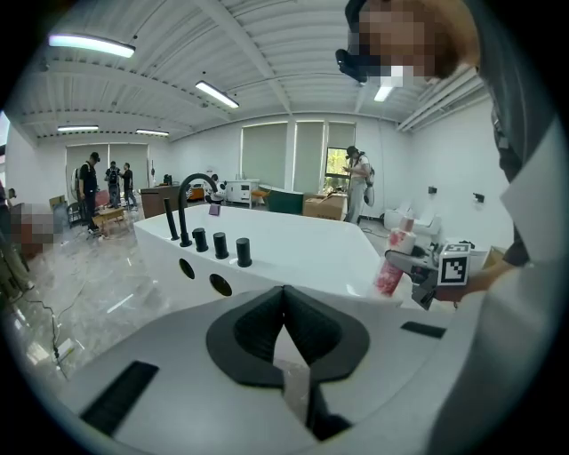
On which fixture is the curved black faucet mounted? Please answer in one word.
Bathtub
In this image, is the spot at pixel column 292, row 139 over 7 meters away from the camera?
No.
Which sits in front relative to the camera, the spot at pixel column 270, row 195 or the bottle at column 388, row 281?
That's the bottle at column 388, row 281.
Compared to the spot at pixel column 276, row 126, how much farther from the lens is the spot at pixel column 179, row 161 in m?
Roughly 0.96 meters farther from the camera.
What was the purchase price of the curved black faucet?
The photo cannot show that.
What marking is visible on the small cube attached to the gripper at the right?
The cube bears a black-and-white square pattern resembling a fiducial marker.
